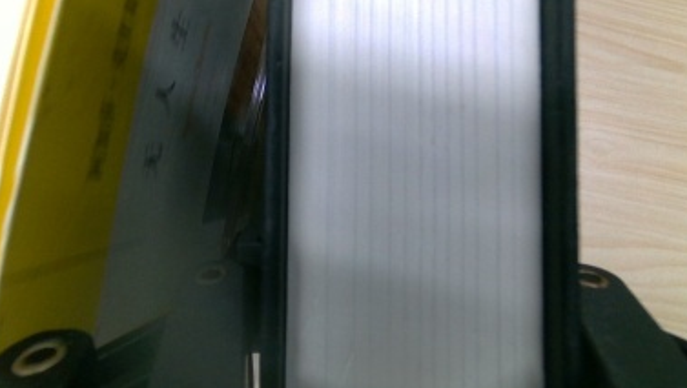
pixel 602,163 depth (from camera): 25.4cm
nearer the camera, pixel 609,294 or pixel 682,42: Pixel 609,294
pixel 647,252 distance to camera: 25.4cm
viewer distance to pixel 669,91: 25.1cm
